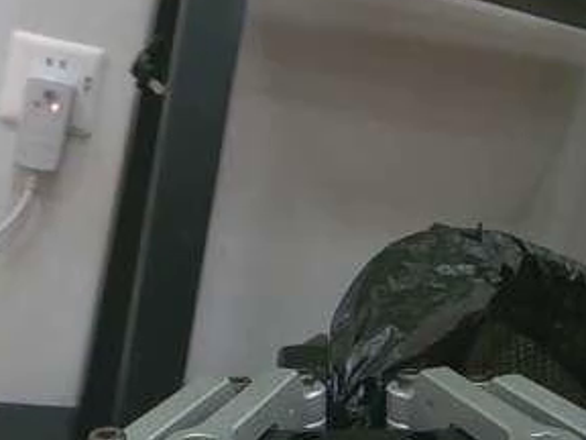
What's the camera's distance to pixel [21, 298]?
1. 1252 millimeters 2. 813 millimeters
2
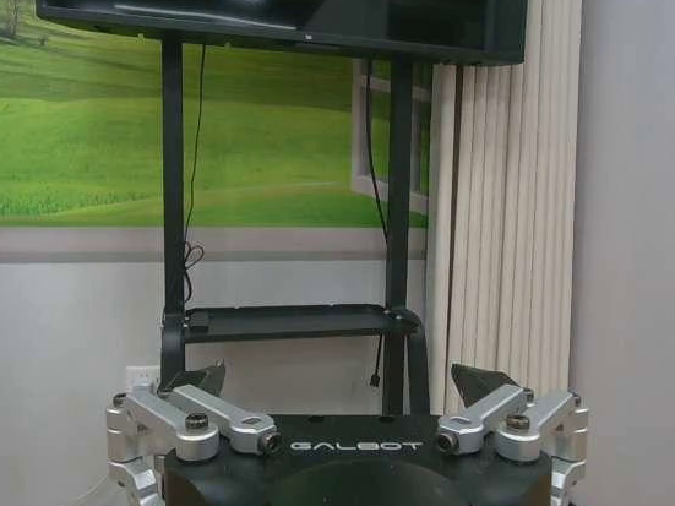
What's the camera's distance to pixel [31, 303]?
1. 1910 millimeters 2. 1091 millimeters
2
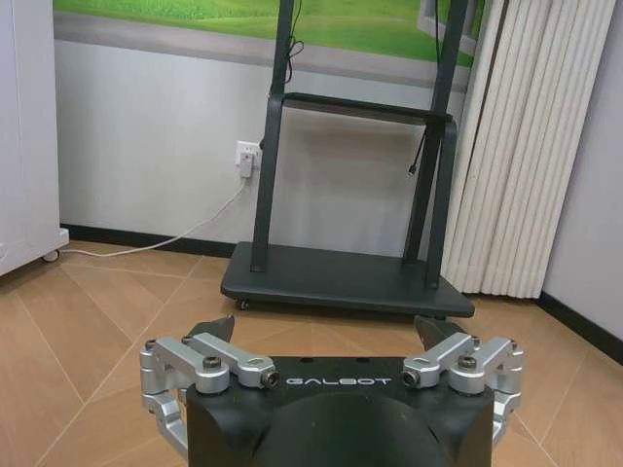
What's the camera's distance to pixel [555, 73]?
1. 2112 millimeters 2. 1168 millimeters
2
